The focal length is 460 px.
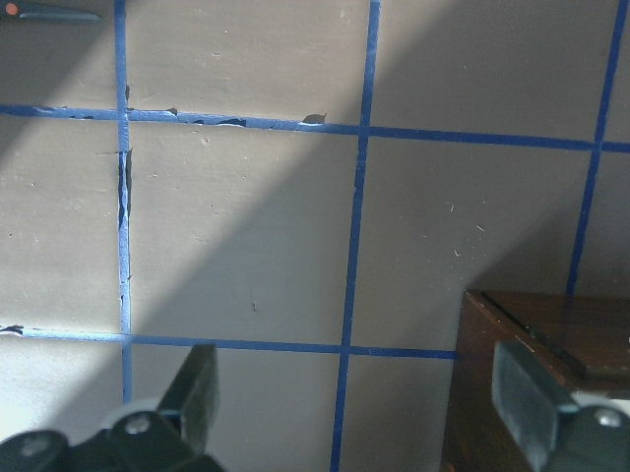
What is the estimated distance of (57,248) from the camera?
0.472 m

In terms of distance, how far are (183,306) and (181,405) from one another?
1.303ft

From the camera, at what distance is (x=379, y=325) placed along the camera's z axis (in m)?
0.497

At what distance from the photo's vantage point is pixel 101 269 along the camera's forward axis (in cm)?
47.7

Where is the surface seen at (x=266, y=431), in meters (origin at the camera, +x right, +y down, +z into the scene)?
(-0.064, 0.223, 0.521)

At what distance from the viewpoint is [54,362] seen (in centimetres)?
49.7

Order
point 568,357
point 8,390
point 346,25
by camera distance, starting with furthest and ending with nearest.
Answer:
point 8,390 → point 346,25 → point 568,357

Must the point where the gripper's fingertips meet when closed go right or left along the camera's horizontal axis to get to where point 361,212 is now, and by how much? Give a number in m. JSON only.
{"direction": "right", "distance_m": 0.028}

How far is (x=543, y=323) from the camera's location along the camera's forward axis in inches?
15.17

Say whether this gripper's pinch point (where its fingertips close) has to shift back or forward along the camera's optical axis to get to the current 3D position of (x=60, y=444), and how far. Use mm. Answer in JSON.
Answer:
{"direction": "back", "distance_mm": 66}

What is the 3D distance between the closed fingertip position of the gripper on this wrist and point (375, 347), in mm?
356

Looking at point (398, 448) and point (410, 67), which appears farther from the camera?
point (398, 448)

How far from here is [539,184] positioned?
470 mm

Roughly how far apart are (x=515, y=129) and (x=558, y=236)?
123 millimetres

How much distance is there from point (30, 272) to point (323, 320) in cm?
30.9

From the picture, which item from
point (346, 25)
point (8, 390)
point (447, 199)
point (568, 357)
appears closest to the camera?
point (568, 357)

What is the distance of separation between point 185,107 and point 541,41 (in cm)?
35.0

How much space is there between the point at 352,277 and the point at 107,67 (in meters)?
0.317

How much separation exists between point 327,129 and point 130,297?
27.0 cm

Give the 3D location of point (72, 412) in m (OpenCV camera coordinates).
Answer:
(-0.279, 0.198, 0.510)

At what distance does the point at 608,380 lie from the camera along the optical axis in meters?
0.302

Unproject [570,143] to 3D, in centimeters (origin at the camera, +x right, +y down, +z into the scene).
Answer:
(24.9, -9.3, 46.3)

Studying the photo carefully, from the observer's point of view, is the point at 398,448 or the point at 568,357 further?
the point at 398,448

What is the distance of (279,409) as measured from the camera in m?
0.515

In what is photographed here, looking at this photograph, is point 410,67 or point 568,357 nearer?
point 568,357

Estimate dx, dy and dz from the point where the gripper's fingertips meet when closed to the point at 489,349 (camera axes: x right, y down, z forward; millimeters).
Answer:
(140, 66, 260)

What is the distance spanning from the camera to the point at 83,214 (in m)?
0.465
